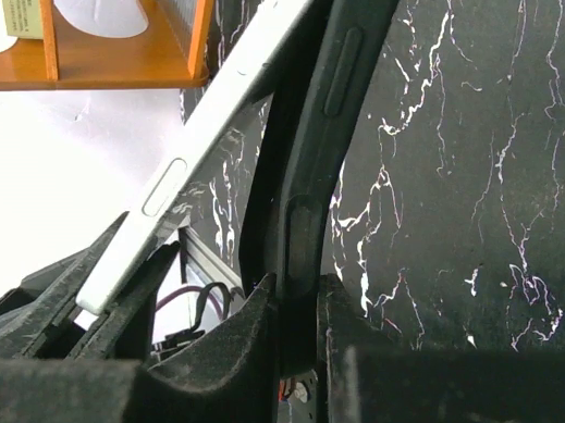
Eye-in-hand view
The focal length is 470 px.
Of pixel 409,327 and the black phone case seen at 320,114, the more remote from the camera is pixel 409,327.
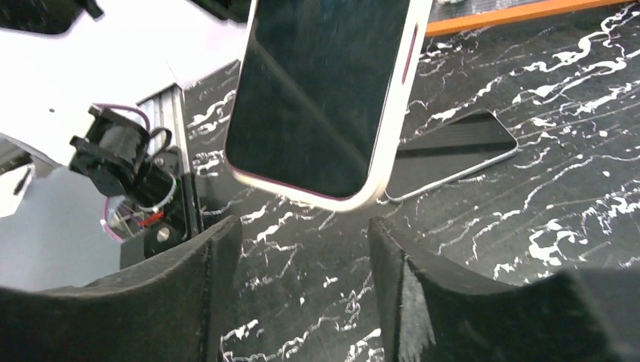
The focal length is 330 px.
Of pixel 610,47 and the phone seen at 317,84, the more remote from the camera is pixel 610,47.
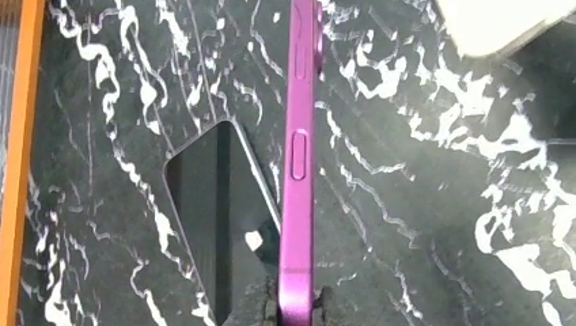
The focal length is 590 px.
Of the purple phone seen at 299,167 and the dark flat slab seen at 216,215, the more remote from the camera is the dark flat slab.
